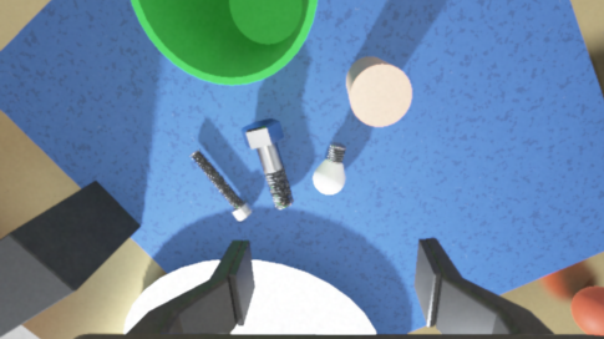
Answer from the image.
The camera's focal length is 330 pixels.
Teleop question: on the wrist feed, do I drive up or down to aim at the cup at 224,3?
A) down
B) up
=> B)
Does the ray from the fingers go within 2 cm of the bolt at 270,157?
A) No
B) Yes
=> A)
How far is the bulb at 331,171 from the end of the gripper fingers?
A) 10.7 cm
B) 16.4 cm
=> A)
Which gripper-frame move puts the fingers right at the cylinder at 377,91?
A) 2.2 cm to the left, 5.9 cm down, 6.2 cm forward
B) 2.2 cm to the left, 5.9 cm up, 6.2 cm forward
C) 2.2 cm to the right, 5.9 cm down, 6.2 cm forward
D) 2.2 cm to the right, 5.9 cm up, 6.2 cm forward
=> D)
